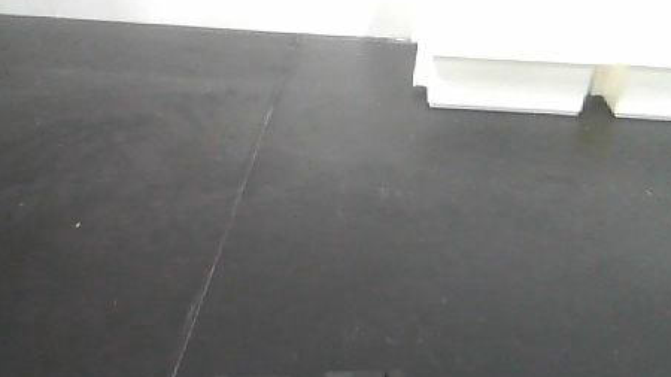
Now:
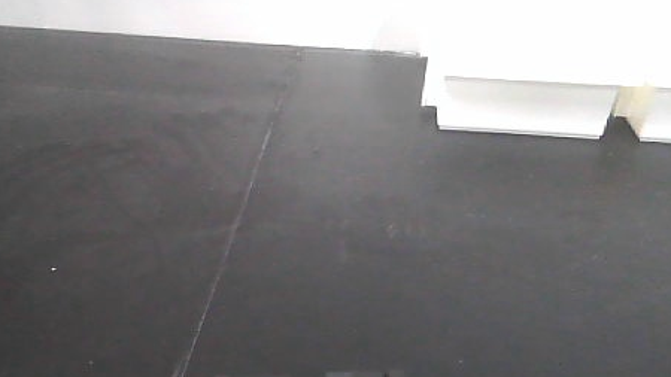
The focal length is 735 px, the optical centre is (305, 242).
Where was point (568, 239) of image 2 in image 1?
[545, 201]
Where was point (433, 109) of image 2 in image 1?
[423, 89]
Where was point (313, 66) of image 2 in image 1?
[312, 51]
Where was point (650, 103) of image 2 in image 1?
[625, 81]
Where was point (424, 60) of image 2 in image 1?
[414, 45]
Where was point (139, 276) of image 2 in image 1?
[154, 231]
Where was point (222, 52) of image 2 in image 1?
[226, 39]
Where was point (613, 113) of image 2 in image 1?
[590, 92]
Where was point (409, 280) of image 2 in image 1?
[398, 235]
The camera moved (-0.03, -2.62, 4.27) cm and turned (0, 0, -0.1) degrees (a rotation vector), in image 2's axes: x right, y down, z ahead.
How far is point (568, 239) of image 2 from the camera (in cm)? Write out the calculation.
Same point in image 1: (545, 201)
Lens distortion: small
Corrected for the turn = (545, 201) rotated by (0, 0, 0.1) degrees = (545, 201)
Parallax in y = 201 - 239 = -38 px
Pixels from centre = 201 - 242 = -41 px
Depth = (focal length * move down - pixels from centre * move ahead) / parallax = (735 * (-2.62) - (-41) * 4.27) / (-38) = (-1925.7 - (-175.07)) / (-38) = -1750.63 / (-38) = 46.1 cm
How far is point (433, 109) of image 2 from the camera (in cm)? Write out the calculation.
Same point in image 1: (423, 89)
Lens distortion: small
Corrected for the turn = (423, 89) rotated by (0, 0, 0.1) degrees = (423, 89)
Parallax in y = 89 - 109 = -20 px
Pixels from centre = 89 - 242 = -153 px
Depth = (focal length * move down - pixels from centre * move ahead) / parallax = (735 * (-2.62) - (-153) * 4.27) / (-20) = (-1925.7 - (-653.31)) / (-20) = -1272.39 / (-20) = 63.6 cm
